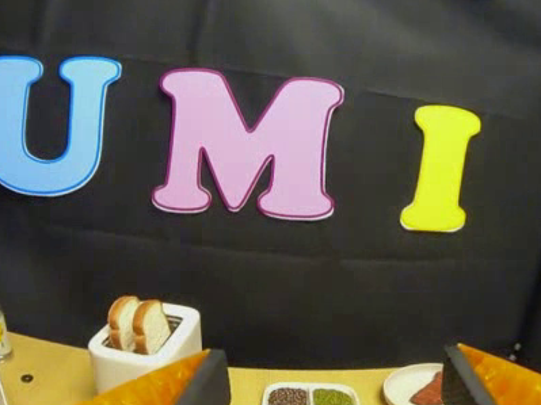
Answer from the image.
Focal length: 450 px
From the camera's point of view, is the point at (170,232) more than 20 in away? yes
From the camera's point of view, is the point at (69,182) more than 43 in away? no
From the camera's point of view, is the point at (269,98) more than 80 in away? no
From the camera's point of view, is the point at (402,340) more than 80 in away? no
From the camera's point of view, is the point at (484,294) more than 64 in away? no
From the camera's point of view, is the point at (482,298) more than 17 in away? yes
